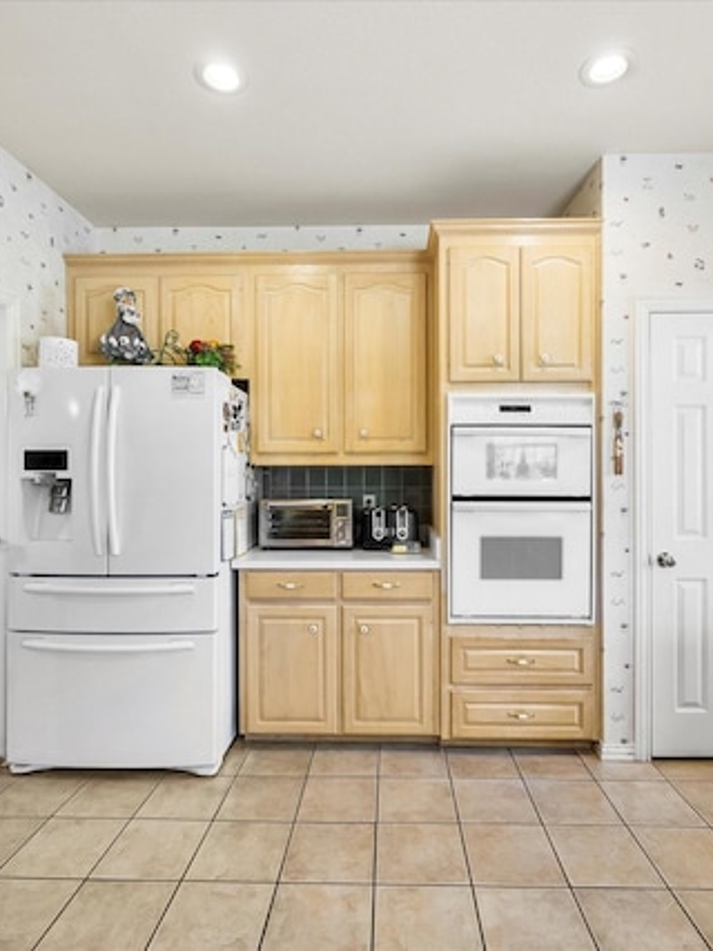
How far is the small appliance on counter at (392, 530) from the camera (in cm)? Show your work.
Edges: (357, 526), (419, 526)
Physical span ~ 34.0 cm
Apparent span = 419 - 357 = 62 px
Focal length ~ 650 px
Depth = focal length * physical span / apparent span = 650 * 34.0 / 62 = 356.5 cm
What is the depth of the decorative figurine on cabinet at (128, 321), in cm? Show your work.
Edges: (119, 287), (142, 365)
Physical span ~ 40.3 cm
Apparent span = sqrt((142 - 119)**2 + (365 - 287)**2) = 81 px
Depth = focal length * physical span / apparent span = 650 * 40.3 / 81 = 323.4 cm
